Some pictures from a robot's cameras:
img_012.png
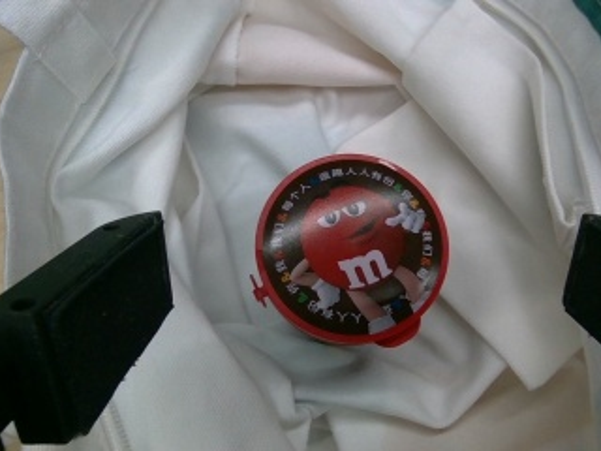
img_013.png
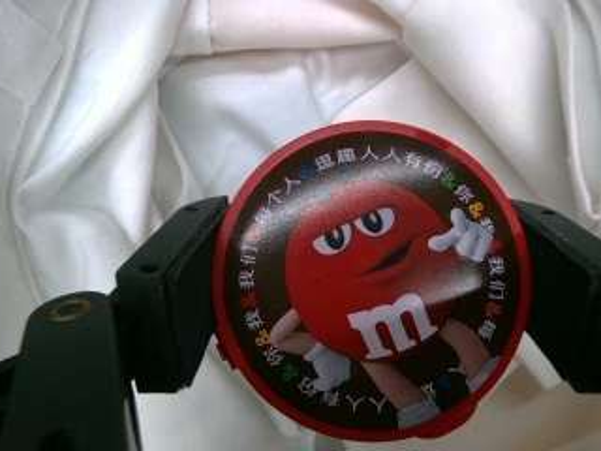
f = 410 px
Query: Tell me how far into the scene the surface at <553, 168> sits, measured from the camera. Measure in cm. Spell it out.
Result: Sixteen centimetres
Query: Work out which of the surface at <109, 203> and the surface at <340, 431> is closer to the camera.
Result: The surface at <340, 431>
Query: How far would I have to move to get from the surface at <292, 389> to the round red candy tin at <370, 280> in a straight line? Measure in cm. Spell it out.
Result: Two centimetres
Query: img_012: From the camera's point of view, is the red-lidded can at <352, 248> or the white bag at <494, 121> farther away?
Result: The white bag
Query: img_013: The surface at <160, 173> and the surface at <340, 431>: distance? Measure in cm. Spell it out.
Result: Fifteen centimetres
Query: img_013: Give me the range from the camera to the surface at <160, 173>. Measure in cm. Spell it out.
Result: Nineteen centimetres
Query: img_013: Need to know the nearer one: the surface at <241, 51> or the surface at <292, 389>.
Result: The surface at <292, 389>
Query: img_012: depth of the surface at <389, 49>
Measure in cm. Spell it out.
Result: Twenty centimetres
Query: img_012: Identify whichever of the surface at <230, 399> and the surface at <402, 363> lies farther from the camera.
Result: The surface at <402, 363>
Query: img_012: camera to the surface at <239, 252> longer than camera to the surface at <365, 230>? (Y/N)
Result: Y
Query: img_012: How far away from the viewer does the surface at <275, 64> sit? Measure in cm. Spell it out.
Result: Twenty-two centimetres
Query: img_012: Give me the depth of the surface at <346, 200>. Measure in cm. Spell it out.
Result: Fourteen centimetres
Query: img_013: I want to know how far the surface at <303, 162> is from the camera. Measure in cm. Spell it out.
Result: Seven centimetres
